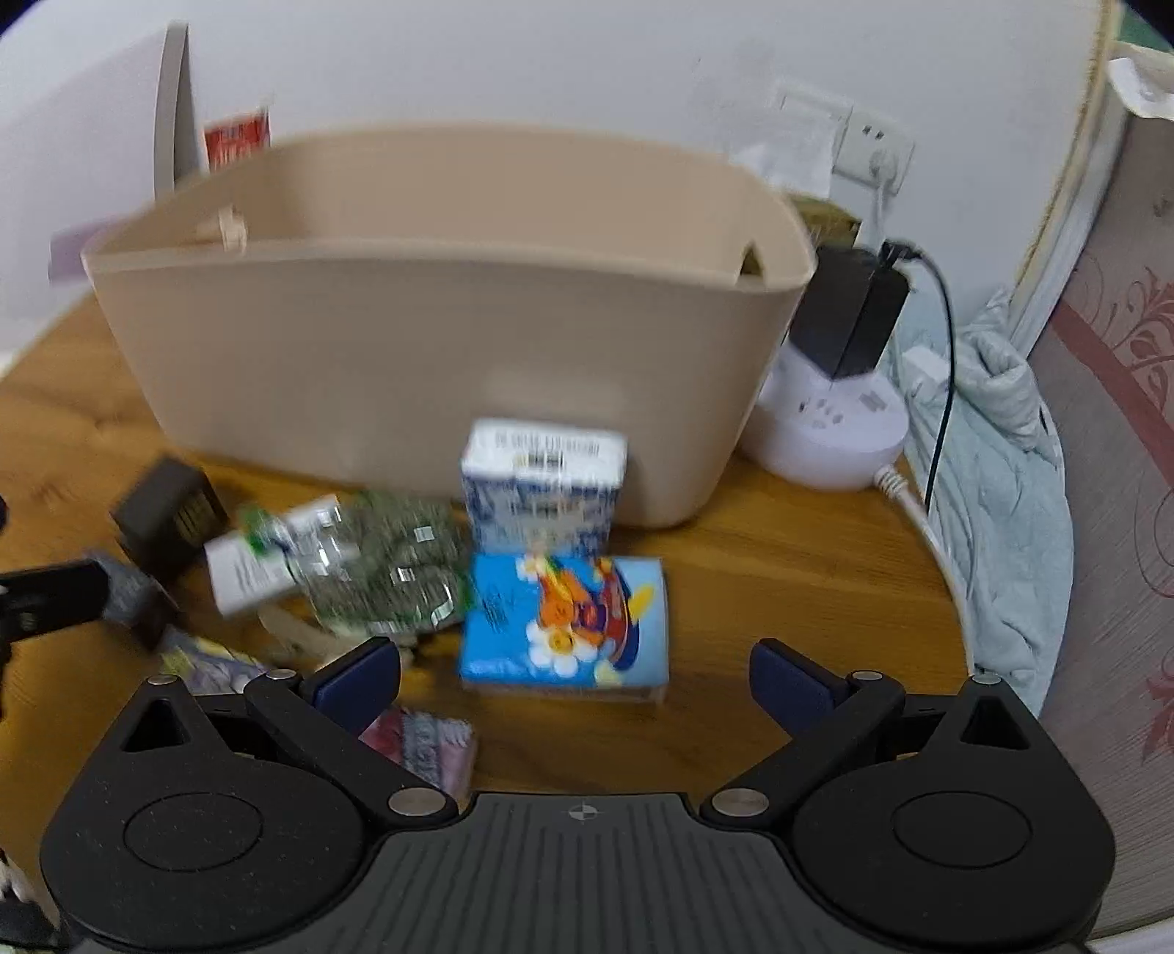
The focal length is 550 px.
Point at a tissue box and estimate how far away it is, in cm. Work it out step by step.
Location: (540, 485)
Endpoints: (462, 484), (618, 492)
Size in the image = sqrt((618 - 462)^2 + (492 - 484)^2) = 156 px
Real size: about 4.7 cm
Distance = focal length * real size / size in the image = 550 * 4.7 / 156 = 16.6 cm
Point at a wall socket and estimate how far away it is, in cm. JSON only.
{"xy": [870, 133], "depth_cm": 45.0}
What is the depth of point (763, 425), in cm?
25.4
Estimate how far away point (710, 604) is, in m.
0.212
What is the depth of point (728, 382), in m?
0.161
